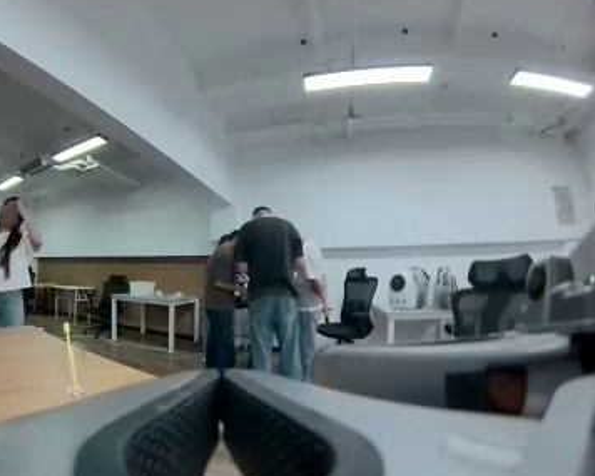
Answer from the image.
[INFO] range to the spot at pixel <102, 99>: 1.2 m
[INFO] camera-to-spot at pixel <134, 136> distance: 1.6 m
[INFO] the spot at pixel <320, 106> depth: 3.3 m
[INFO] the spot at pixel <10, 65> camera distance: 0.6 m
[INFO] the spot at pixel <7, 177> depth estimate: 2.6 m
[INFO] more distant: the spot at pixel <266, 249> or the spot at pixel <400, 47>: The spot at pixel <400, 47>
[INFO] the spot at pixel <7, 177> → the spot at pixel <10, 65> length: 4.3 m
[INFO] the spot at pixel <134, 136> distance from the spot at pixel <400, 47>: 2.8 m
